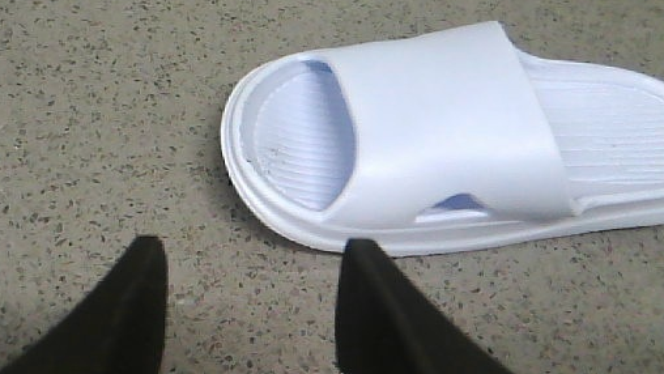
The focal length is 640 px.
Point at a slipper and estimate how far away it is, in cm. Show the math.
Location: (442, 141)
Opposite edges: (436, 33), (466, 249)
Apparent span = sqrt((466 - 436)**2 + (249 - 33)**2) = 218 px
Physical span ~ 9.1 cm
Depth = focal length * physical span / apparent span = 640 * 9.1 / 218 = 26.7 cm
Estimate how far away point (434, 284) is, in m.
0.266
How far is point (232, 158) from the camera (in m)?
0.244
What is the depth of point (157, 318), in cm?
10.2
